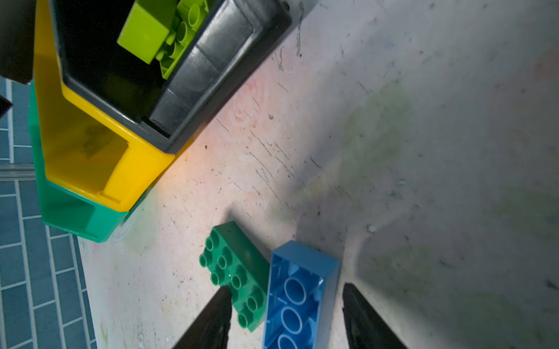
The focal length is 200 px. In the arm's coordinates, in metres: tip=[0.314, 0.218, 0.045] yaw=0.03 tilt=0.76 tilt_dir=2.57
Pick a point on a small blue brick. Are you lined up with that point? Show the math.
Small blue brick: at (301, 335)
Going straight down, the gripper lands at: (294, 285)
Gap right in the image ≈ 0.003 m
Gap up in the image ≈ -0.026 m
Image right, in the arm's axes = (cos(yaw), sin(yaw)) = (cos(0.03), sin(0.03)) = (1.000, 0.030)
Image up, in the arm's axes = (-sin(yaw), cos(yaw)) = (-0.030, 1.000)
Move = gap right × image right + gap up × image up = 0.003 × (1.000, 0.030) + (-0.026) × (-0.030, 1.000) = (0.004, -0.026) m
New position = tip + move = (0.314, 0.218) + (0.004, -0.026) = (0.318, 0.192) m
Distance to move = √(0.004² + (-0.026)²) = 0.026 m
Lined up (within 0.02 m)? 0.026 ≥ 0.02, so no
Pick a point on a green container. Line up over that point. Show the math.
Green container: at (70, 212)
Going straight down, the gripper lands at: (294, 285)
Gap right in the image ≈ -0.334 m
Gap up in the image ≈ 0.003 m
Image right, in the arm's axes = (cos(yaw), sin(yaw)) = (cos(0.03), sin(0.03)) = (1.000, 0.030)
Image up, in the arm's axes = (-sin(yaw), cos(yaw)) = (-0.030, 1.000)
Move = gap right × image right + gap up × image up = -0.334 × (1.000, 0.030) + 0.003 × (-0.030, 1.000) = (-0.334, -0.007) m
New position = tip + move = (0.314, 0.218) + (-0.334, -0.007) = (-0.020, 0.211) m
Distance to move = √((-0.334)² + (-0.007)²) = 0.334 m
Already lined up (within 0.02 m)? 0.334 ≥ 0.02, so no
